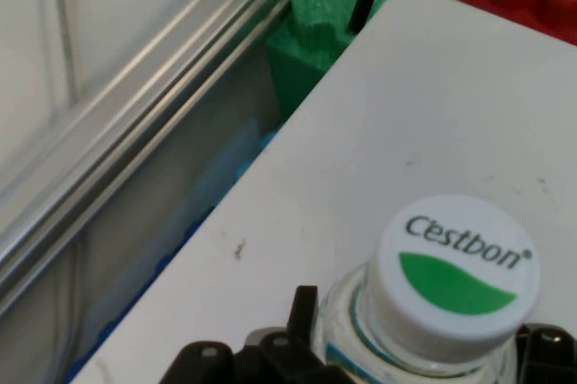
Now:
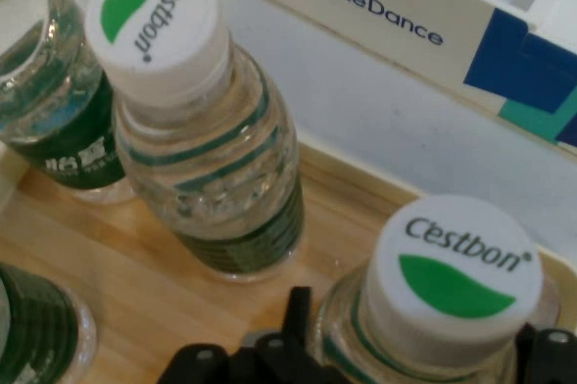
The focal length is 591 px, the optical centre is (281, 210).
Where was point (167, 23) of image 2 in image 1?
out of view
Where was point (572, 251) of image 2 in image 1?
out of view
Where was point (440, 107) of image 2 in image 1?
out of view
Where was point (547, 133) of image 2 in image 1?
out of view
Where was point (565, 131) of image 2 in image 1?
out of view
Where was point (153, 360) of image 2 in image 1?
out of view
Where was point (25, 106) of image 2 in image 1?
out of view
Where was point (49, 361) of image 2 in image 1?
out of view
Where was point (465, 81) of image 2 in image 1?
out of view
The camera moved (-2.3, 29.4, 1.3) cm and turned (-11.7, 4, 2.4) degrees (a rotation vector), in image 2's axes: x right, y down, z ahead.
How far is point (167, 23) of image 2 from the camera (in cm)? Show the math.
Same point in image 1: out of view, so can't triangulate
Depth by eye ≈ 13.7 cm
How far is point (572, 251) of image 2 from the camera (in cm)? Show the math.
Same point in image 1: out of view, so can't triangulate
Depth by eye ≈ 29.9 cm
